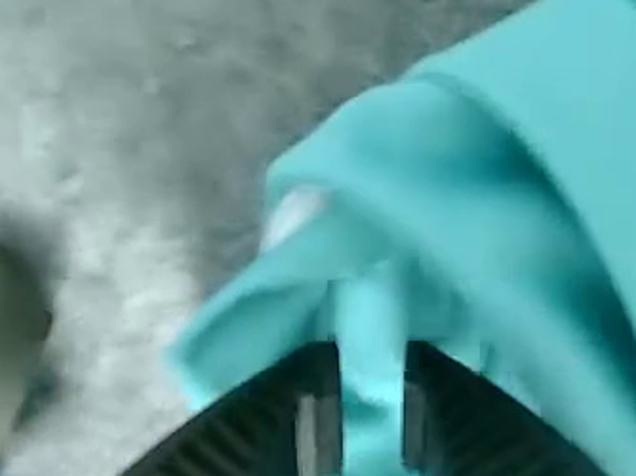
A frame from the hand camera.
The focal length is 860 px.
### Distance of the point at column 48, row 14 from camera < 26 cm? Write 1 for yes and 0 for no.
1

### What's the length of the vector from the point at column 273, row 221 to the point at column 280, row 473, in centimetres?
Just about 3.5 cm.

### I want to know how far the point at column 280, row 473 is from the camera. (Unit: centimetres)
The depth is 10.9 cm.

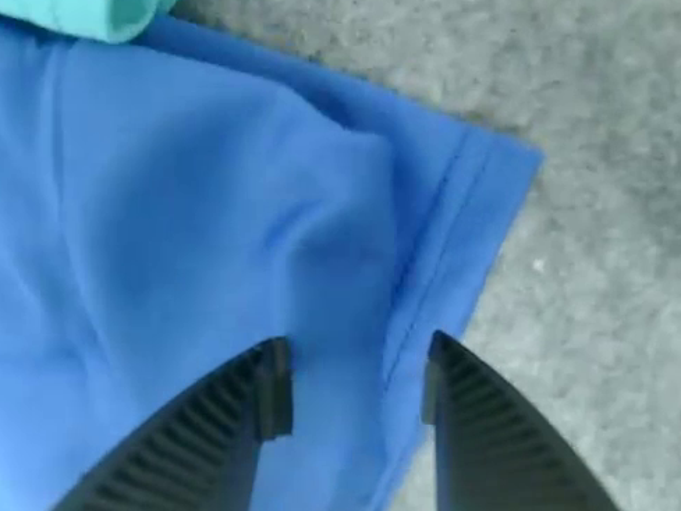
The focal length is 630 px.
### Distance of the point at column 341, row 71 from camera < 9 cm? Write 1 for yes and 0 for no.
0

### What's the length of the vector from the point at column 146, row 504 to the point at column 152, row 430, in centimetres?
Just about 1.5 cm.

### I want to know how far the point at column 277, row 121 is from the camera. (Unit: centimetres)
The depth is 12.4 cm.

